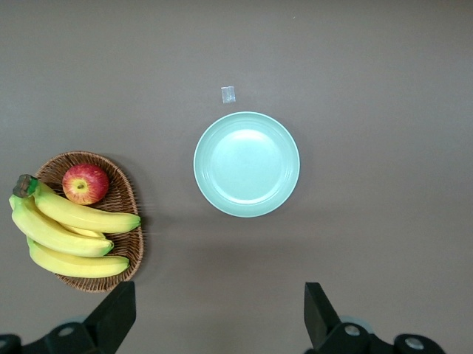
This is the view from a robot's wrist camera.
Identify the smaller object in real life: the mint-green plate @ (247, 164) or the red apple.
the red apple
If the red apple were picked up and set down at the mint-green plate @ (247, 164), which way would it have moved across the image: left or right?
right
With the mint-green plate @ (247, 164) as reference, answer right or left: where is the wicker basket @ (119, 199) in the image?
left
